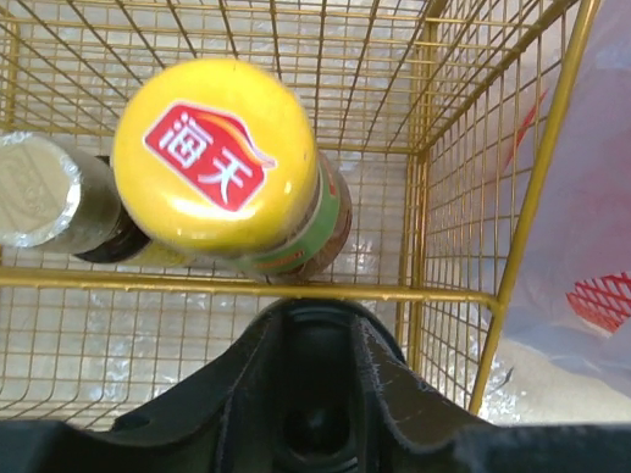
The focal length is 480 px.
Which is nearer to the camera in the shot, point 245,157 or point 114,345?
point 245,157

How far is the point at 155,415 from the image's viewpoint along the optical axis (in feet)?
0.250

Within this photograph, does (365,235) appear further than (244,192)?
Yes

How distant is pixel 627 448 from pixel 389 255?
0.269 m

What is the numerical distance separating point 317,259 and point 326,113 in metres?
0.181

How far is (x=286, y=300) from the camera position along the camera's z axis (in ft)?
0.503

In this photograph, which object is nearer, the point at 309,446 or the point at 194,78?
the point at 194,78

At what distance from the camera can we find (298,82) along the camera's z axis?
0.302 meters

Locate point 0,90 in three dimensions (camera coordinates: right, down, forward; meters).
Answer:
(-0.185, -0.086, 0.289)

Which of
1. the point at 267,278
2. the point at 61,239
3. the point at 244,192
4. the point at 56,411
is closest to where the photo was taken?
the point at 244,192

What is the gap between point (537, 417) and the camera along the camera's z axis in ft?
0.975

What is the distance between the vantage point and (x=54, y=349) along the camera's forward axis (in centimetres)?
29.9

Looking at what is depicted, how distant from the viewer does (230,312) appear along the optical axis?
0.984 feet

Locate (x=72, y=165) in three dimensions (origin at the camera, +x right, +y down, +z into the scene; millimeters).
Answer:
(-57, -17, 115)

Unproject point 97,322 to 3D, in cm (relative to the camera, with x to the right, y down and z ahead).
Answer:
(-13.5, 5.3, 30.0)

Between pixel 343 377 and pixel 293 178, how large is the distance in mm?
92

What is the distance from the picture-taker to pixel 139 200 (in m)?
0.076

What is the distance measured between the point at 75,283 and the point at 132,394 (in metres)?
0.179

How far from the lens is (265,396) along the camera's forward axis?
0.112 metres

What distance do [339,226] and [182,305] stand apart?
0.190 m

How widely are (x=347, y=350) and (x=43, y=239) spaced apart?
3.52 inches

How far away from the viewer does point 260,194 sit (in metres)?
0.074

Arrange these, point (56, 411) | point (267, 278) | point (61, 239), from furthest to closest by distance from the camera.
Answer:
point (56, 411), point (267, 278), point (61, 239)
